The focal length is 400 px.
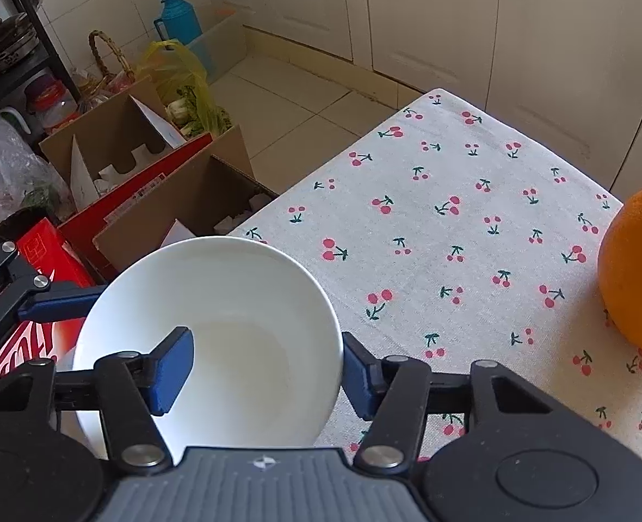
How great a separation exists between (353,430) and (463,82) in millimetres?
953

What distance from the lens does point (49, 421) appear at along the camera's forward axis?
0.191 feet

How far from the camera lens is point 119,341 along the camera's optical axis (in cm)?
15.1

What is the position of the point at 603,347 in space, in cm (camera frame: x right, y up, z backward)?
(15.9, -4.8, -18.2)

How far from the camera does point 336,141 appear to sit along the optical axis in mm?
1117

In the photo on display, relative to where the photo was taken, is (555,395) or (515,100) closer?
(555,395)

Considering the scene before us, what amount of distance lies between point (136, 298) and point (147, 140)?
0.841 meters

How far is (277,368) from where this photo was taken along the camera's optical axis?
0.504ft

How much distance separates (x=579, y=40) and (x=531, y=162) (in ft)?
2.010

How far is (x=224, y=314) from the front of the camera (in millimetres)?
164

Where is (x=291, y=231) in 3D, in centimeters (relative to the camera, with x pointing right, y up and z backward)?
(-1.8, 1.8, -24.1)

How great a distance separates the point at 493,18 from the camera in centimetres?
70.6

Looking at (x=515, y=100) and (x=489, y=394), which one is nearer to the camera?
(x=489, y=394)

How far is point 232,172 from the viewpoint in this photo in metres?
0.624

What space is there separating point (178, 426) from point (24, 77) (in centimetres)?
120.9

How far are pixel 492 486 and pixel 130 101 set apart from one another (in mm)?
935

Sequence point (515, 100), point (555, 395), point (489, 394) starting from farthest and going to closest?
1. point (515, 100)
2. point (555, 395)
3. point (489, 394)

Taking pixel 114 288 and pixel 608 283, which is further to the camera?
pixel 608 283

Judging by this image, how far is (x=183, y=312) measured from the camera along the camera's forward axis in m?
0.164

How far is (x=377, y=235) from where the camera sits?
0.768ft

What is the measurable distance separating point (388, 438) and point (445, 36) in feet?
3.285

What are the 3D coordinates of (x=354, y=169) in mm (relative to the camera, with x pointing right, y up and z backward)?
(23, 60, -265)

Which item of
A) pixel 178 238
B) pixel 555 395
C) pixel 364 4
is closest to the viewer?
pixel 555 395
